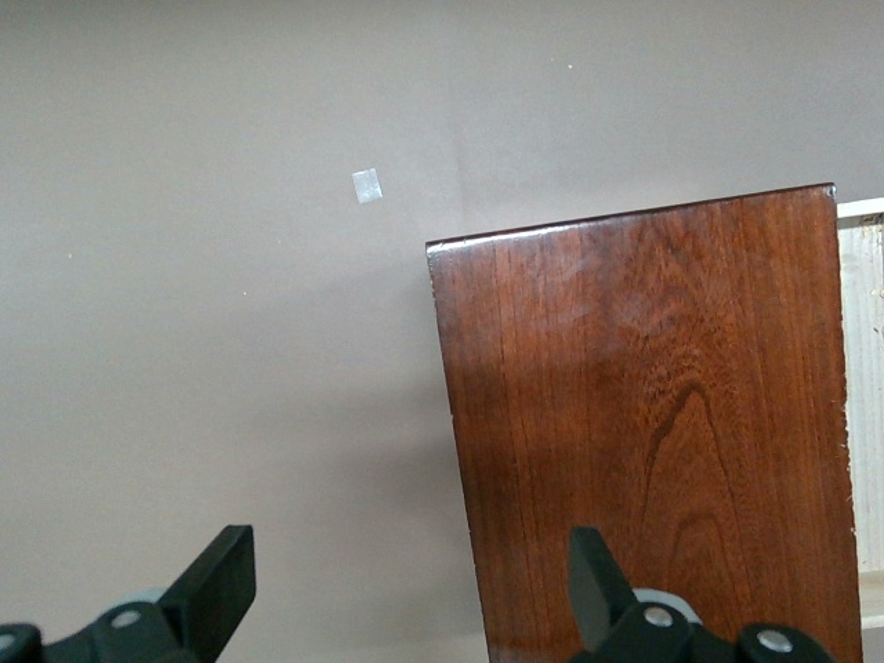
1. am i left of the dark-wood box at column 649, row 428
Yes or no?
Yes
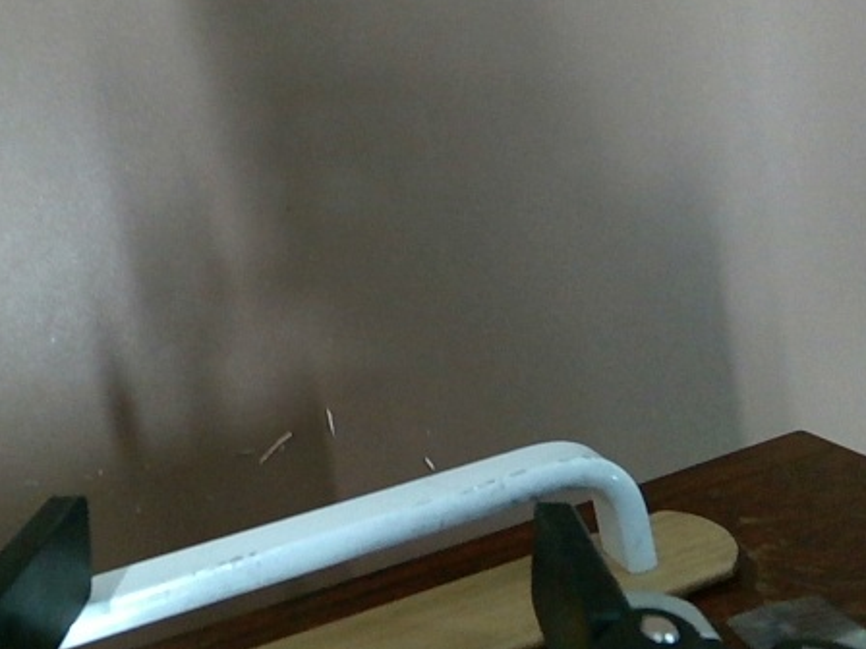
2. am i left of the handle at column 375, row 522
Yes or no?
Yes
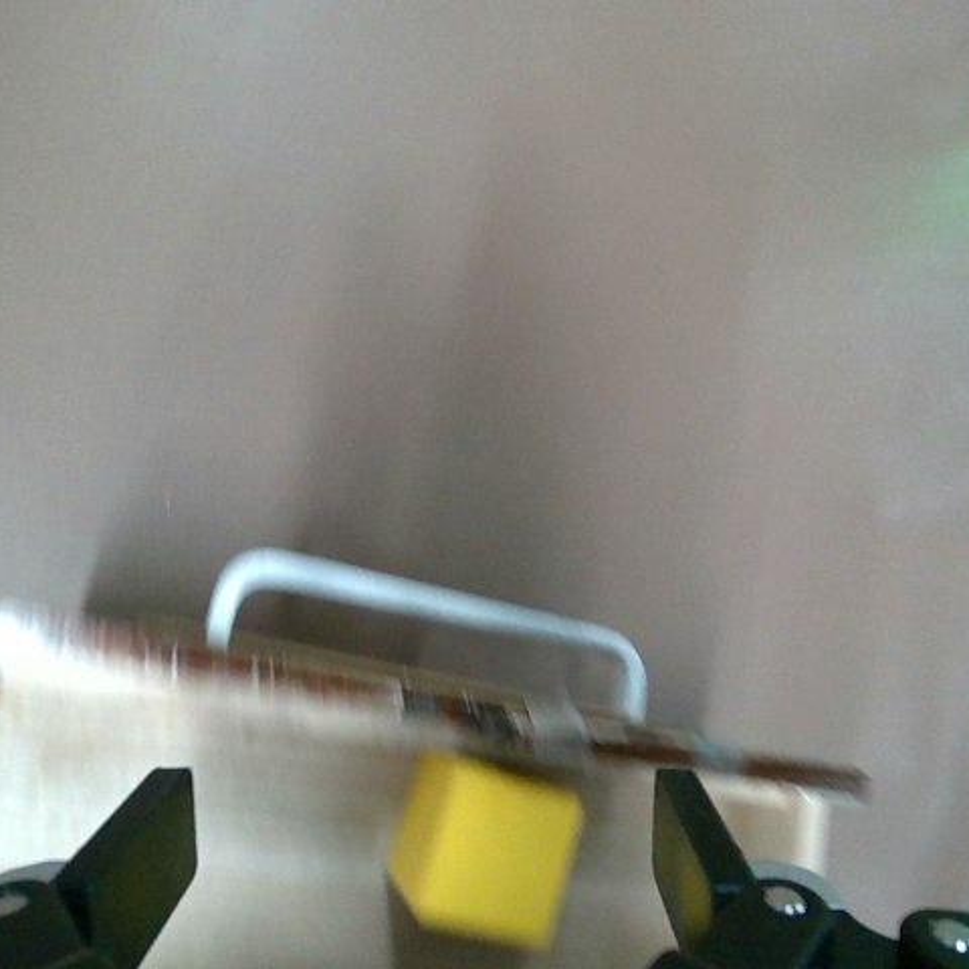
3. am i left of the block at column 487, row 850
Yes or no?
Yes
